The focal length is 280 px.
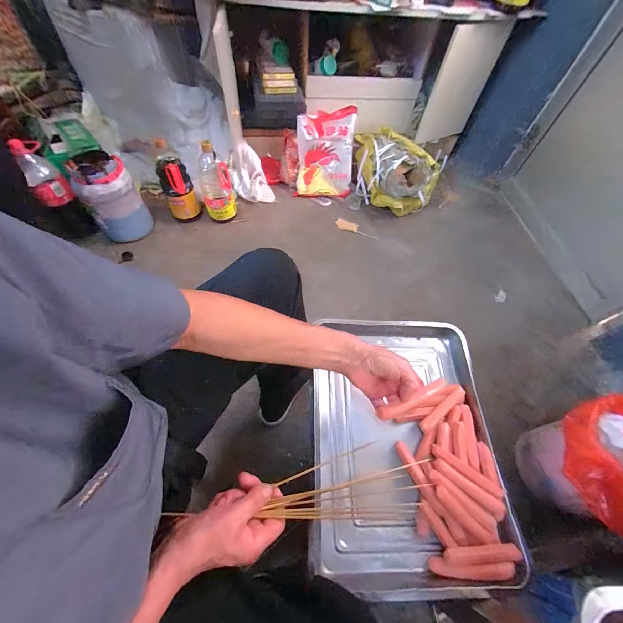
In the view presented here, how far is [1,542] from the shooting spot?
0.537 ft

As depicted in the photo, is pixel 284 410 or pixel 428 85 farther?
pixel 428 85

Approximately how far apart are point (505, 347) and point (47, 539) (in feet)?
3.800

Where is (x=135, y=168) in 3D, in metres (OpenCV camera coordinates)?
(-0.728, -0.592, 1.169)

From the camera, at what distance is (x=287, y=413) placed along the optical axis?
0.763 m

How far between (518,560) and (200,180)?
1.277m

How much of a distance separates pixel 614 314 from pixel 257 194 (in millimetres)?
1352

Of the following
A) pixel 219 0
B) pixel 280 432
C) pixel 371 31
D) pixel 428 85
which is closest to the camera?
pixel 280 432

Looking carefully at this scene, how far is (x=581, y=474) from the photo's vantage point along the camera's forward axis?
0.542 meters

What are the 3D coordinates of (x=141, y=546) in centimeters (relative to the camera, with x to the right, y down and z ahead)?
(-16.7, 23.1, 27.7)

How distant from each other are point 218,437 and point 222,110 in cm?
117.6

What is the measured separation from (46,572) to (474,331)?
114.1 centimetres

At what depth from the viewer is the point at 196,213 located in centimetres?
107.0

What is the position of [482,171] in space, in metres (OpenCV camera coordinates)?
(0.771, -0.633, 1.274)

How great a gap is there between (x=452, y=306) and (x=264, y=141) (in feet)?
3.441

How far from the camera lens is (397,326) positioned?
602 mm

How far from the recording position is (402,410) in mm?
403

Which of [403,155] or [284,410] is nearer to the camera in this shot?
[284,410]

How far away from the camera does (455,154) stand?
1.337m

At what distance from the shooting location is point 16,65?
935 millimetres

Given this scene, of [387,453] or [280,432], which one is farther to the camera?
[280,432]

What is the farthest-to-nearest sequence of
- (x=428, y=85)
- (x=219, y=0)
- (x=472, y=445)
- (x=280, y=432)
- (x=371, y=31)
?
(x=428, y=85), (x=371, y=31), (x=219, y=0), (x=280, y=432), (x=472, y=445)

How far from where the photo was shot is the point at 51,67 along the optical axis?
102.2 cm
